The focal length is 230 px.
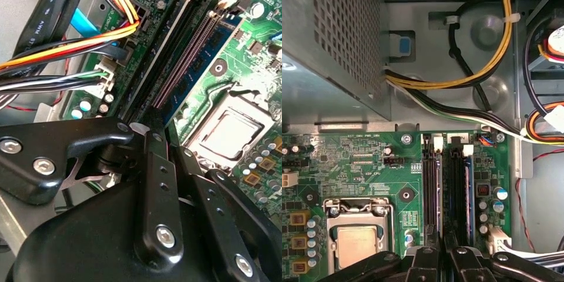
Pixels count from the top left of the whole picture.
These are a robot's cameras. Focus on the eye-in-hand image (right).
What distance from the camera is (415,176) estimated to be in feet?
0.592

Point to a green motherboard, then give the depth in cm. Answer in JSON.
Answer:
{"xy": [356, 158], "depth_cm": 18.1}

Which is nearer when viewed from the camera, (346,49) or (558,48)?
(346,49)

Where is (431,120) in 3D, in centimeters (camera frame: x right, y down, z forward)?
(0.7, -1.6, 19.0)

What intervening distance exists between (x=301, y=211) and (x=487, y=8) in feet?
0.720

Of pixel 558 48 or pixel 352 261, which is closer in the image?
pixel 558 48

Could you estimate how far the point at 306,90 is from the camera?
7.8 centimetres

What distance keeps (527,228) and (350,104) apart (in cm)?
17.2

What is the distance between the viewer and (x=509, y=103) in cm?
19.0

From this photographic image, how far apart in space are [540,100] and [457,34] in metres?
0.087

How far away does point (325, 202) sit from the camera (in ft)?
0.582

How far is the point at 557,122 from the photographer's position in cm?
11.6

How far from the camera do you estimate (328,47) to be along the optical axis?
68 millimetres

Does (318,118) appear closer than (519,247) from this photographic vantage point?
Yes

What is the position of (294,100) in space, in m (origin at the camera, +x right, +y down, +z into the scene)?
(-0.052, -0.017, 0.095)

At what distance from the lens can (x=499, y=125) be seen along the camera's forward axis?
173 mm

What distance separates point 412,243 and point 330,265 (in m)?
0.064

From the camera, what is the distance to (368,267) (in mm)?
86
